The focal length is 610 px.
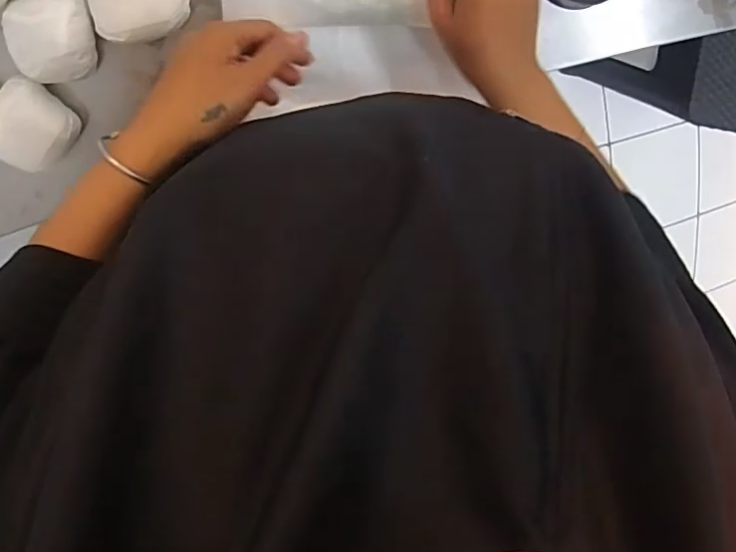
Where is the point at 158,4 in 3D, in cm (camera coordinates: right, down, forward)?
(-14.9, -20.3, 40.4)

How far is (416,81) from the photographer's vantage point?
51.1cm

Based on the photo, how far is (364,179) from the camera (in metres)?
0.235

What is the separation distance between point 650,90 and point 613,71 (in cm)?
8.2

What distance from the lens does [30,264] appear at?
0.344 m

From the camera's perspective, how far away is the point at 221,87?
0.358 m

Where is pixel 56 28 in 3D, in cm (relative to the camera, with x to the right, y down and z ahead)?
(-23.6, -19.5, 40.4)

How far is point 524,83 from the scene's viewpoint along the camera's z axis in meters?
0.418

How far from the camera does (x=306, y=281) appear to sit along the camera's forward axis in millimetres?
204

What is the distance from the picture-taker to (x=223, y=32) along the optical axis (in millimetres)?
378

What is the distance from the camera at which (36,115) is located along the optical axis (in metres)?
0.437

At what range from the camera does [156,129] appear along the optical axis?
34.9 cm

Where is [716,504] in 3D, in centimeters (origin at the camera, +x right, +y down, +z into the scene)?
(13.0, 8.1, 18.3)
